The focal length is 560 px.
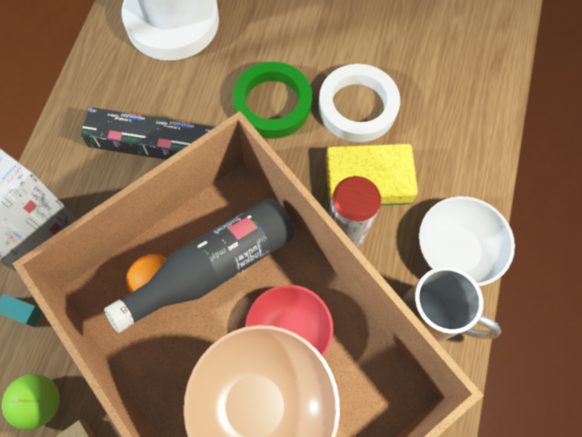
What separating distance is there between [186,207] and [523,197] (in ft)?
4.248

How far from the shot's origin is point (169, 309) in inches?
27.31

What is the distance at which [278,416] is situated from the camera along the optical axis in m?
0.588

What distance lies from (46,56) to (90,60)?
1.202 metres

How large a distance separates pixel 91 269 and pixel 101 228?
0.299 feet

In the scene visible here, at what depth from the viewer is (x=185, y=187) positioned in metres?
0.702

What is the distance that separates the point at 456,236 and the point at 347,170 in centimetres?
16.4

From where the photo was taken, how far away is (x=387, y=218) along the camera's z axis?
0.744 metres

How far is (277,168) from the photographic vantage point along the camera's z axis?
64.3cm

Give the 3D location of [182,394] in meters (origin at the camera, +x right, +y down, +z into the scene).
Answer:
(-0.128, 0.207, 0.660)

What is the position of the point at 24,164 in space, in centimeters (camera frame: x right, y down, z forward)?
(-36.4, -7.4, 75.7)

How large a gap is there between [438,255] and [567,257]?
1.126 m

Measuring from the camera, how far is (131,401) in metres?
0.634

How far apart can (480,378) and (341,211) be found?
272mm

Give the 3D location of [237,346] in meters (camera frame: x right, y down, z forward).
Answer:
(-0.055, 0.132, 0.582)

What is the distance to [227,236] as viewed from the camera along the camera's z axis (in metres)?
0.637

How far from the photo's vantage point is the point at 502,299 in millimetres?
1618

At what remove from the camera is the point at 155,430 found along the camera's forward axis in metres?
0.646
